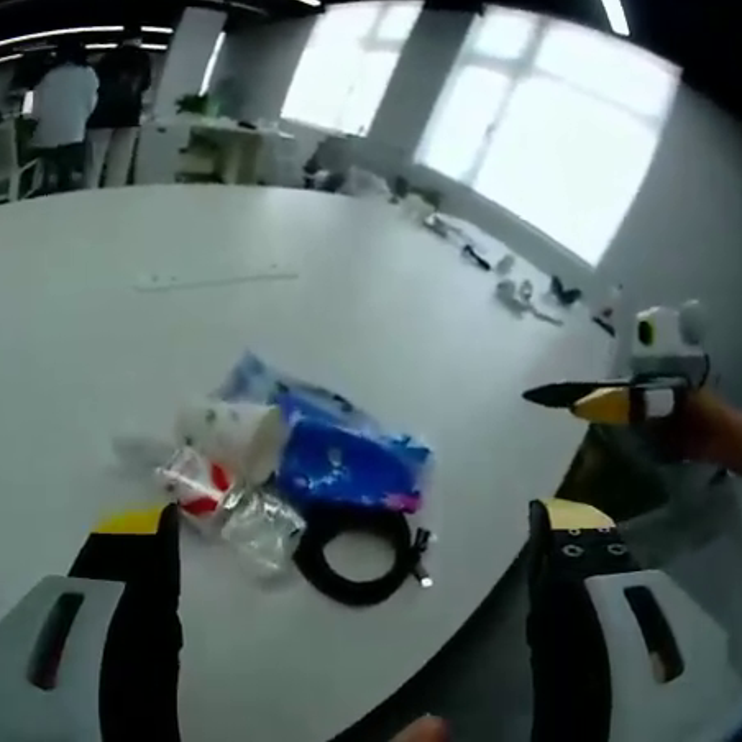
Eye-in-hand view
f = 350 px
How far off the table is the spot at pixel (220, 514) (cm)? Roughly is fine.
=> It's 4 cm up.
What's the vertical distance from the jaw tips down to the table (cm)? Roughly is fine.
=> The tips are 18 cm up.
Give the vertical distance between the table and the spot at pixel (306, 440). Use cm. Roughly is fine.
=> Its height is 5 cm.
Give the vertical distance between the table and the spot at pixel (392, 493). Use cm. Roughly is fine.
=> Its height is 5 cm.
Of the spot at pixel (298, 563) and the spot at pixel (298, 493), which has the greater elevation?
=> The spot at pixel (298, 493) is higher.
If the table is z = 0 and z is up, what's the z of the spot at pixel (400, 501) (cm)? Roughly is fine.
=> It's 5 cm up.
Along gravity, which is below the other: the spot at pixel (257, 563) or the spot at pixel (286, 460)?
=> It's the spot at pixel (257, 563).
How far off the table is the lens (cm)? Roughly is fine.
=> The camera is at 29 cm.
